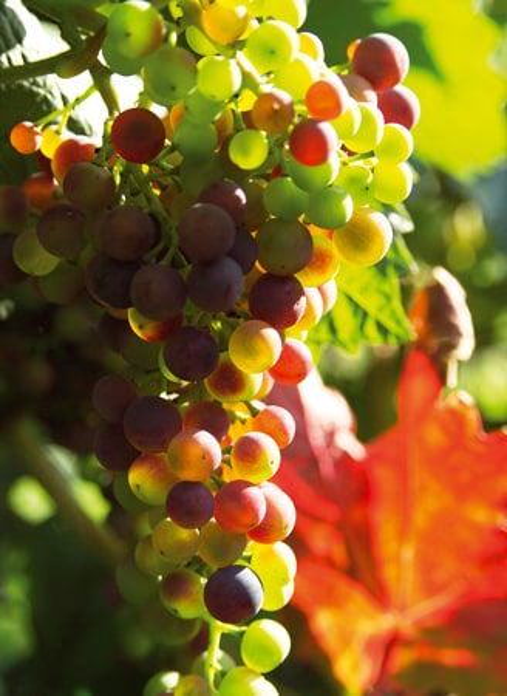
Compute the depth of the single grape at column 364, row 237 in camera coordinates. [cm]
44.1 cm.
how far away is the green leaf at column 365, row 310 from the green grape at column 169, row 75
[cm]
13.2 cm.
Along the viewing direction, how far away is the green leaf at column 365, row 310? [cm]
52.5 cm.
